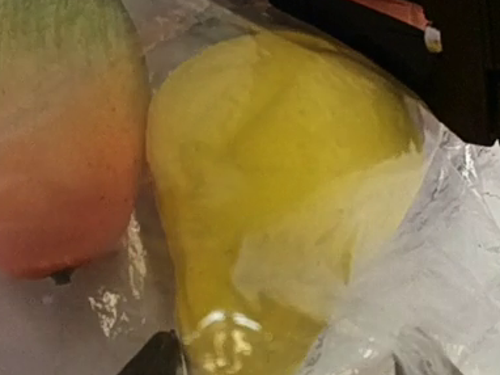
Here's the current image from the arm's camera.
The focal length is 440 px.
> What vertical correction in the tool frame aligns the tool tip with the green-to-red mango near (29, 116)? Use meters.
0.056 meters up
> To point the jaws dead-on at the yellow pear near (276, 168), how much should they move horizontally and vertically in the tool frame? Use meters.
0.003 meters left / 0.044 meters up
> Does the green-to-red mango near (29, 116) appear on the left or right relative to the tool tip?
left
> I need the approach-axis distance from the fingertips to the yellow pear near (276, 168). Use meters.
0.011 meters
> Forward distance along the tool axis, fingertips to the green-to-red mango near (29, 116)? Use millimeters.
9 millimeters
